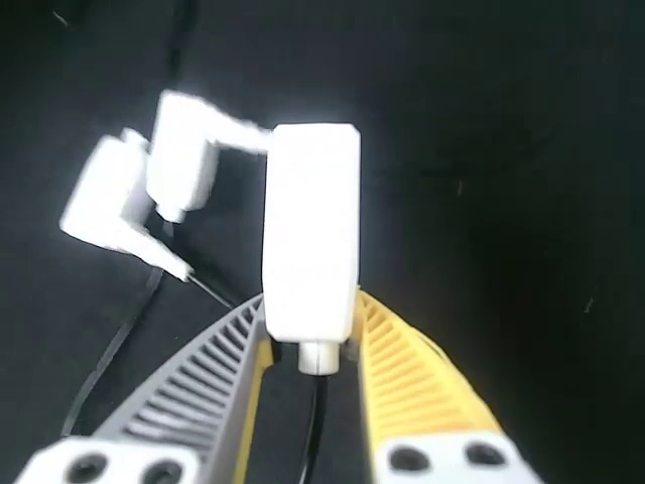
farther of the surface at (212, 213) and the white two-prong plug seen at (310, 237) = the surface at (212, 213)
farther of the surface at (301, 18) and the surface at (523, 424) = the surface at (301, 18)
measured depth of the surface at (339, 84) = 0.228 m
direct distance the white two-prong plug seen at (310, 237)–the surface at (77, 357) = 0.171 m
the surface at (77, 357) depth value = 0.222 m
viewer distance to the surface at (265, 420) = 0.203 m
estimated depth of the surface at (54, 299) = 0.229 m
